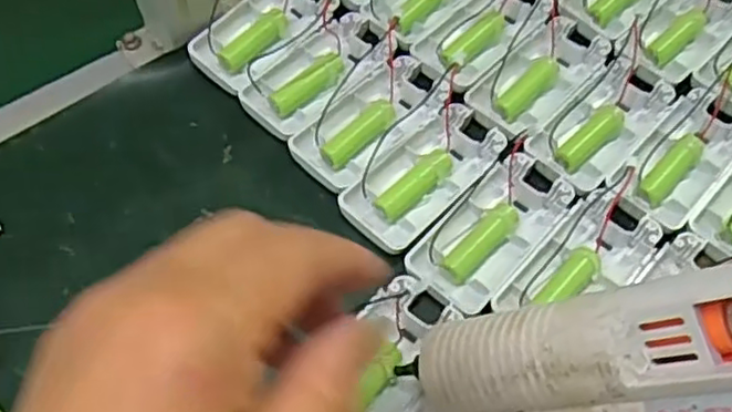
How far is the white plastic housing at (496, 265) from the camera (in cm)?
37.6
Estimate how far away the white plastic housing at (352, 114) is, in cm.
40.8
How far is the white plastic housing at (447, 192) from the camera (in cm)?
39.2
